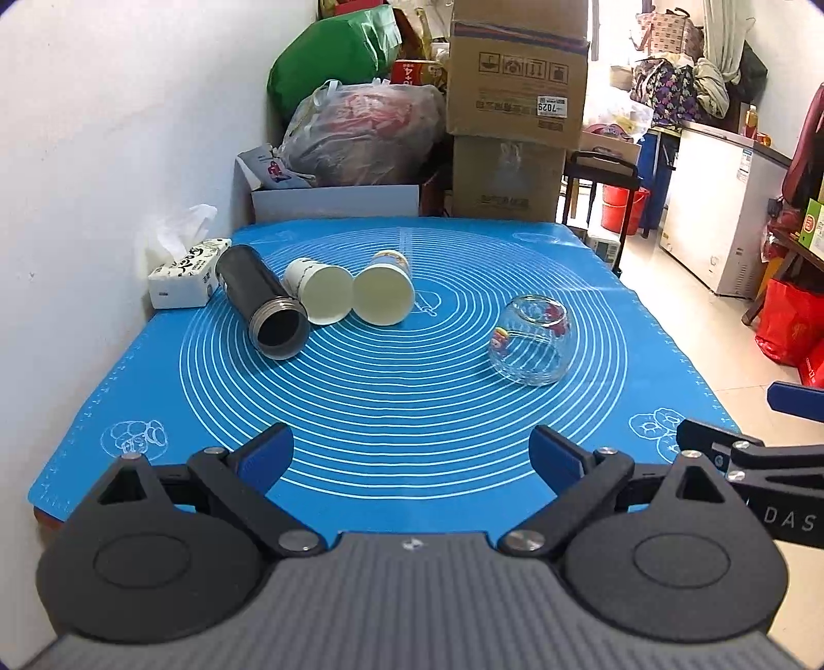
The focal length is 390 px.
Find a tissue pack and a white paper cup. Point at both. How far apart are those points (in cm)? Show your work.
Tissue pack: at (187, 282), depth ≈ 44.7 cm
White paper cup: at (384, 291), depth ≈ 41.6 cm
Difference in the image plane ≈ 27.2 cm
Depth difference = 44.7 - 41.6 = 3.1 cm
Total distance = sqrt(difference in the image plane^2 + depth difference^2) = sqrt(27.2^2 + 3.1^2) = 27.4 cm
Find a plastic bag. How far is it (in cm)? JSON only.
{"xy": [364, 133], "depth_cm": 74.3}
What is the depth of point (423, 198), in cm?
76.0
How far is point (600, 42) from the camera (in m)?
2.260
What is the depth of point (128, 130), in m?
0.354
